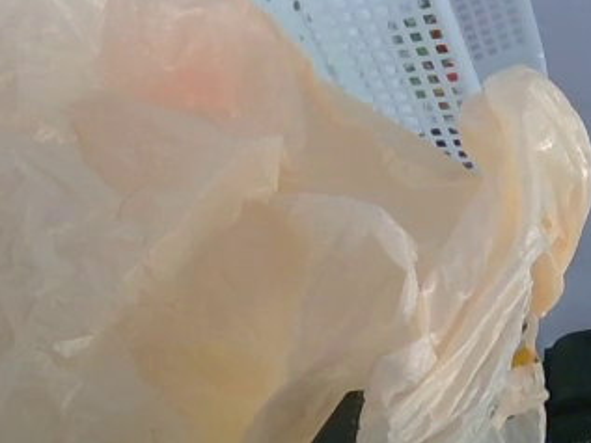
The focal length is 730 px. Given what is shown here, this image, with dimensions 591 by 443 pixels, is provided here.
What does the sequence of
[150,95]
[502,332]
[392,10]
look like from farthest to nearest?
[392,10]
[150,95]
[502,332]

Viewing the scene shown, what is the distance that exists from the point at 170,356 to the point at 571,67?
2.188 ft

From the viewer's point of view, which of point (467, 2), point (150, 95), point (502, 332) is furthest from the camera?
point (467, 2)

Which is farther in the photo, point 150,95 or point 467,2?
point 467,2

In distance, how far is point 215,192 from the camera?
20.7 centimetres

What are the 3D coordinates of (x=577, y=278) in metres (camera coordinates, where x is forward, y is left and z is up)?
(0.891, -0.361, -0.072)

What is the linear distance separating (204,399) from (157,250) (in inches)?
1.64

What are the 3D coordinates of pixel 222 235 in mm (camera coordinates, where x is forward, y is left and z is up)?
(202, 19, -4)

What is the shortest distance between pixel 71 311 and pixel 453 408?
12.8 centimetres

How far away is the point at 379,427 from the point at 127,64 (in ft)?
0.574

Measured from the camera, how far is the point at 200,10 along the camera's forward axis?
0.254 metres

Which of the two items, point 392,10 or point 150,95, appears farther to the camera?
point 392,10

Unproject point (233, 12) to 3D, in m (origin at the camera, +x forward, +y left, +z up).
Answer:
(0.261, 0.020, 0.071)

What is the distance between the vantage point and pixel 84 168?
225 mm

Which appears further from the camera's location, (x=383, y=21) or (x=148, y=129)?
(x=383, y=21)

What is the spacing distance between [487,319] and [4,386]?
14.2cm

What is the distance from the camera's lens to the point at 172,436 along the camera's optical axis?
187 millimetres

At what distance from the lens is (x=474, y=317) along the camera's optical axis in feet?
0.367

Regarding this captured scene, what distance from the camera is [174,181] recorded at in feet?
0.706

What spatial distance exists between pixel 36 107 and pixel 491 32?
0.539 metres

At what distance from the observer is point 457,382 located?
0.348 feet

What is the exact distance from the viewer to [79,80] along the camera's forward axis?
23.9 centimetres

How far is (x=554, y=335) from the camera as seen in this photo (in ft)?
3.115
